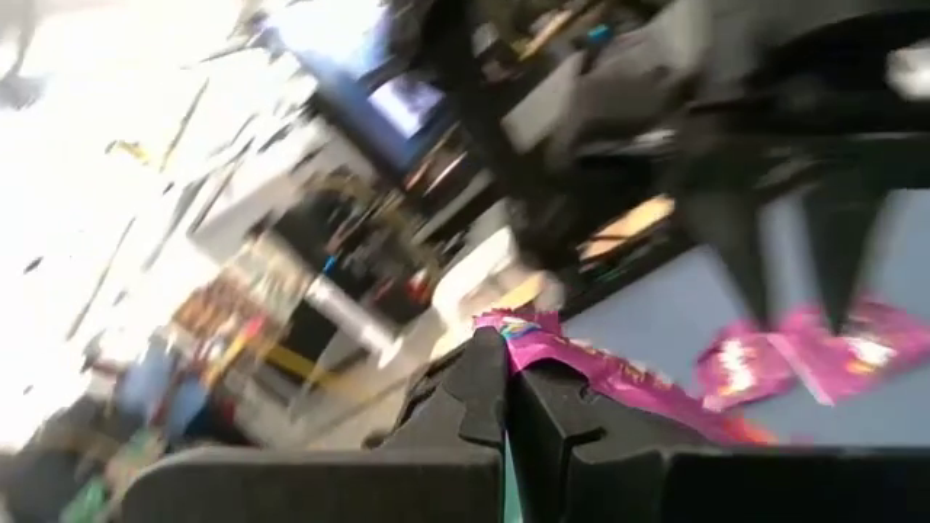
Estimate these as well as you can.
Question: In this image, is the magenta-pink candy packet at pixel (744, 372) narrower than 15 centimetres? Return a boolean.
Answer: true

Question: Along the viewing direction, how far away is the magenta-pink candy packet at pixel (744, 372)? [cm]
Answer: Roughly 36.8 centimetres from the viewpoint.

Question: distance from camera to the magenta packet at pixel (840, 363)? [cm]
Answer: 31.8 centimetres, roughly.

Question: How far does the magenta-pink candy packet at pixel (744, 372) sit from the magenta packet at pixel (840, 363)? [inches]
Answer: It comes to 2.5 inches.

